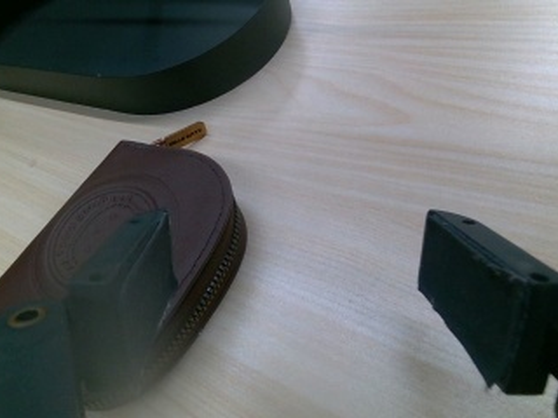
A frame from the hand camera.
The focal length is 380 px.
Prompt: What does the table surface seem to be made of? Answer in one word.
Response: Wood

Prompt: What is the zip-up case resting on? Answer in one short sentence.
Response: The case is resting on the light-coloured tabletop.

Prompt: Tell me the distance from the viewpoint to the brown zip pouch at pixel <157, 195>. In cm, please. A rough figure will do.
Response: 16 centimeters or so.

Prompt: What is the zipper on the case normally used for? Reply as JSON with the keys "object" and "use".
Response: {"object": "zipper", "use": "opening and closing the case"}

